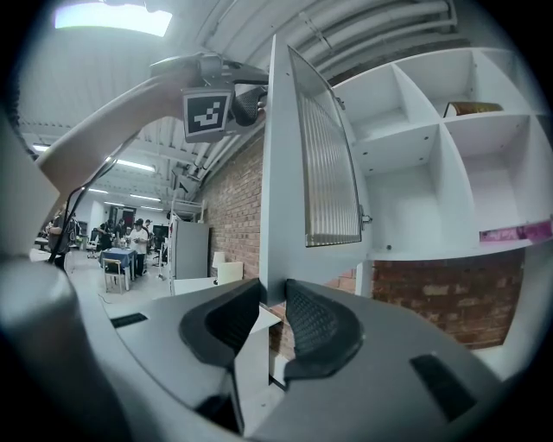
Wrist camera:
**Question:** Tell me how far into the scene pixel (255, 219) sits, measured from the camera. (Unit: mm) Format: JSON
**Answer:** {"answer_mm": 1182}

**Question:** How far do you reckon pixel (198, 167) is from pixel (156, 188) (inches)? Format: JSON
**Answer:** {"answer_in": 116.6}

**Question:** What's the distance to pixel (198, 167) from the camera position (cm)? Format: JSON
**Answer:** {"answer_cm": 221.3}

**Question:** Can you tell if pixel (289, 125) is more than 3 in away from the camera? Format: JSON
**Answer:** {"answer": true}

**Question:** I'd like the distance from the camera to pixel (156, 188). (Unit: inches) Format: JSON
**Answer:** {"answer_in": 141.6}

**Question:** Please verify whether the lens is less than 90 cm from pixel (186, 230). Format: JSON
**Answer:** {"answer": false}

